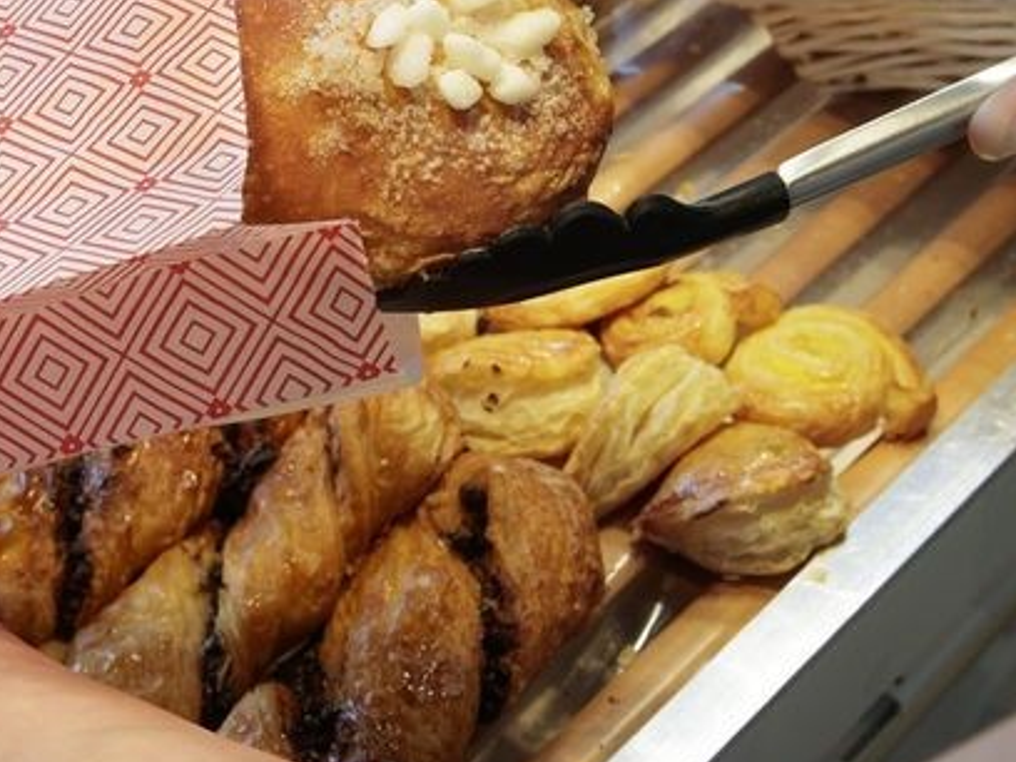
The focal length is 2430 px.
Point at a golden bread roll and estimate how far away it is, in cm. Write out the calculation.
Pixel: (417, 93)
Edges: (242, 53), (606, 133)
Size in the image = √((606 − 242)² + (133 − 53)²) = 373 px
Physical size ≈ 9.9 cm
Depth = focal length × physical size ÷ size in the image = 2430 × 9.9 ÷ 373 = 64.5 cm
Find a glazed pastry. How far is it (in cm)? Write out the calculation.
Pixel: (270, 559)
Edges: (120, 688), (444, 404)
Size in the image = √((444 − 120)² + (688 − 404)²) = 431 px
Physical size ≈ 13.4 cm
Depth = focal length × physical size ÷ size in the image = 2430 × 13.4 ÷ 431 = 75.5 cm
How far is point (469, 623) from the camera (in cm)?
74.1
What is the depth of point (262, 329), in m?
0.648
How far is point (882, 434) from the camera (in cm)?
81.9
